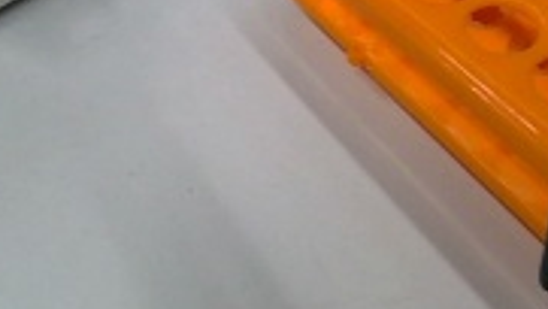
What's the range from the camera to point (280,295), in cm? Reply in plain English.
Relative to the camera, point (280,295) sits at a depth of 20.1 cm.
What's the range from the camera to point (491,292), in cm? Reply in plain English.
Relative to the camera, point (491,292) sits at a depth of 19.8 cm.
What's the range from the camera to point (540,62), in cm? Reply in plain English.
Relative to the camera, point (540,62) sits at a depth of 17.7 cm.
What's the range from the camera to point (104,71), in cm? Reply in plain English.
Relative to the camera, point (104,71) sits at a depth of 24.7 cm.
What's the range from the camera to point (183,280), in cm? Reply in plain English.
Relative to the camera, point (183,280) sits at a depth of 20.4 cm.
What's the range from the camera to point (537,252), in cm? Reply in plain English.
Relative to the camera, point (537,252) sits at a depth of 20.3 cm.
